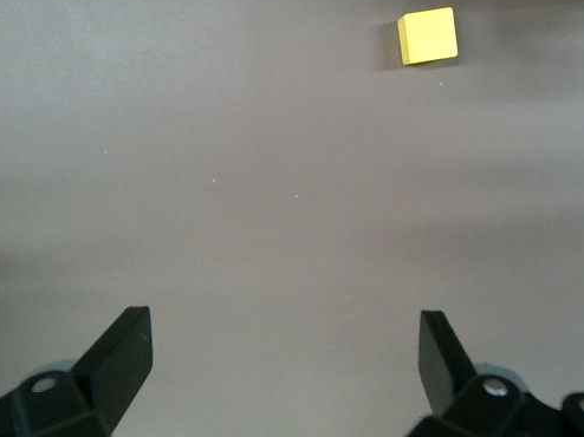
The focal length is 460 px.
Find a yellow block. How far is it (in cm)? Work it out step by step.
Location: (426, 32)
Edge pixels: (424, 10), (431, 61)
Apparent size = sqrt((431 - 424)^2 + (61 - 10)^2) = 51 px
Physical size ≈ 5.1 cm
Depth = focal length * physical size / apparent size = 460 * 5.1 / 51 = 46.0 cm
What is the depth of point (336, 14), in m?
0.512
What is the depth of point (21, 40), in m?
0.520
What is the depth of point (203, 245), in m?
0.556
